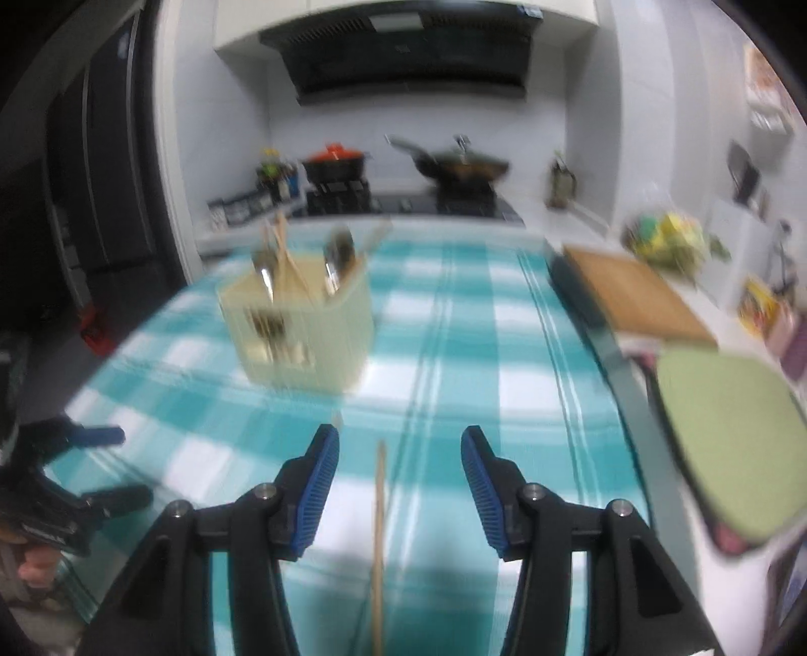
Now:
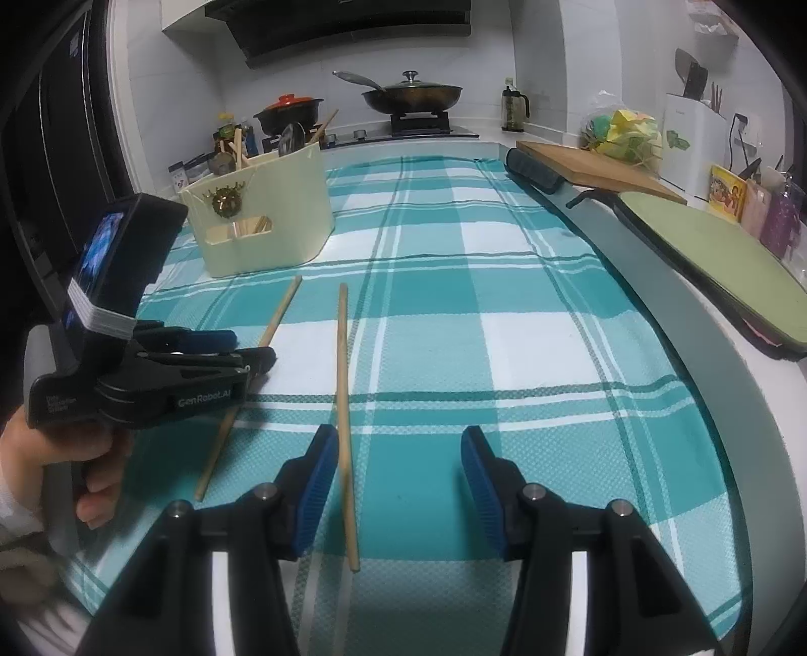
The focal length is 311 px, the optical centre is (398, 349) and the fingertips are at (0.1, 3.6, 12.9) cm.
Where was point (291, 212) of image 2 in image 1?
[333, 349]
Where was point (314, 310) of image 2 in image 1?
[352, 462]
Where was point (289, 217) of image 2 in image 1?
[330, 354]
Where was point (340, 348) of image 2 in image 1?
[377, 524]
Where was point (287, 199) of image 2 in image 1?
[330, 339]
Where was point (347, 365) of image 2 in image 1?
[382, 540]
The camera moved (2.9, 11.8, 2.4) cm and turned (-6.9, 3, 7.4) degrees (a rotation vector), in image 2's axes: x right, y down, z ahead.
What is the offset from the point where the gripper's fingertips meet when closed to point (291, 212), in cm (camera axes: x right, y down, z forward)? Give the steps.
In image 1: (333, 349)
Lens distortion: too large to triangulate
Depth ≈ 28.6 cm
Right of the camera ≈ -11.1 cm
Down from the camera ≈ -14.2 cm
From the fingertips = (right, down, depth) − fingertips = (-11.1, -14.2, 28.6) − (0.1, 3.6, 12.9) = (-11.2, -17.8, 15.7) cm
Between the fingers? no
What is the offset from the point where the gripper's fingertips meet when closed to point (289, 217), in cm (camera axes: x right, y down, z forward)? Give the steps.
In image 1: (330, 354)
Lens distortion: too large to triangulate
Depth ≈ 28.8 cm
Right of the camera ≈ -11.3 cm
Down from the camera ≈ -13.6 cm
From the fingertips = (right, down, depth) − fingertips = (-11.3, -13.6, 28.8) − (0.1, 3.6, 12.9) = (-11.4, -17.2, 15.9) cm
Between the fingers? no
